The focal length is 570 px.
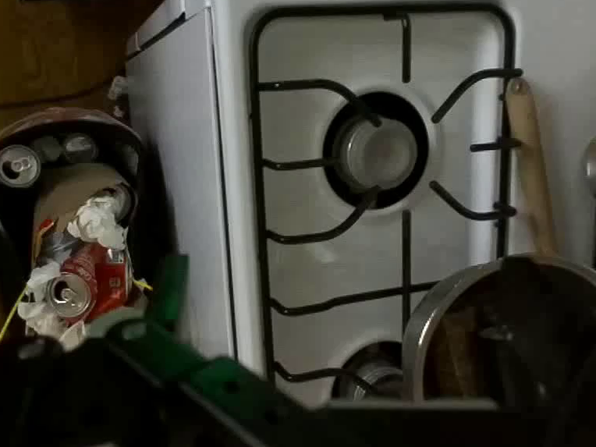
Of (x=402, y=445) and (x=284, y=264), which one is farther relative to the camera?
(x=284, y=264)

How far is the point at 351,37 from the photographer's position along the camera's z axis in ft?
1.51

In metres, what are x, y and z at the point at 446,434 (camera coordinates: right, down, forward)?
(0.023, 0.033, 0.094)

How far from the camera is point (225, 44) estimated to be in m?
0.42

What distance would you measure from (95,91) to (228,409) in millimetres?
1280

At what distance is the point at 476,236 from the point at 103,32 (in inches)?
39.87

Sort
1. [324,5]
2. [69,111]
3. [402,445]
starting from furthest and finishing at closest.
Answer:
[69,111] > [324,5] > [402,445]

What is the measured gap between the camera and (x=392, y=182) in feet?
1.64

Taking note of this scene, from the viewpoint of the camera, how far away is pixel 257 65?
0.44m

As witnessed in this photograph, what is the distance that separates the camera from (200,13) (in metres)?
0.45

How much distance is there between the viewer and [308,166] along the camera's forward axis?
18.42 inches

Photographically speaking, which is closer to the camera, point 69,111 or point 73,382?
point 73,382

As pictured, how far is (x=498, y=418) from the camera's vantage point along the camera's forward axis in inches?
3.93

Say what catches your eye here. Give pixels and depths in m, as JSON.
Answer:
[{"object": "wooden handle", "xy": [531, 159], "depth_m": 0.515}]

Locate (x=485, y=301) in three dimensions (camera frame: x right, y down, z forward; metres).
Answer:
(0.146, 0.061, 0.471)

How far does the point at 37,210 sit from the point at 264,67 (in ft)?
1.43

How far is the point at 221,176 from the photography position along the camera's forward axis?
460 millimetres

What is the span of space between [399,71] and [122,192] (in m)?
0.39
